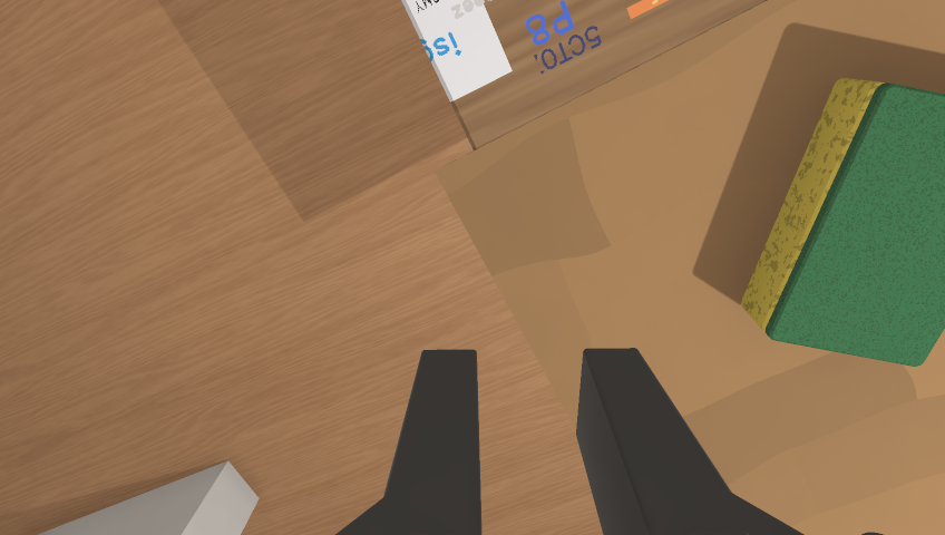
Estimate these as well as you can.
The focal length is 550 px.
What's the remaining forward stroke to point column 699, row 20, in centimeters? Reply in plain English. In the pointing direction, the distance still to close between the jaws and point column 699, row 20 is 17.1 centimeters.
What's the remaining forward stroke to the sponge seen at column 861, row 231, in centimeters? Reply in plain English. In the pointing direction, the distance still to close between the jaws and the sponge seen at column 861, row 231 is 13.3 centimeters.
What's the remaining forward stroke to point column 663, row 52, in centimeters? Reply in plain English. In the pointing direction, the distance still to close between the jaws and point column 663, row 52 is 17.2 centimeters.
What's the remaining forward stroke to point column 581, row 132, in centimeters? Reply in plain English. In the pointing direction, the distance still to close between the jaws and point column 581, row 132 is 17.3 centimeters.
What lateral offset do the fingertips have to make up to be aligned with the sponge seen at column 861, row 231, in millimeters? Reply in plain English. The left-right offset of the sponge seen at column 861, row 231 with respect to the end effector is 152 millimeters right.
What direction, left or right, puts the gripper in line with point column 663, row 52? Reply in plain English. Horizontally, point column 663, row 52 is offset from the gripper to the right.
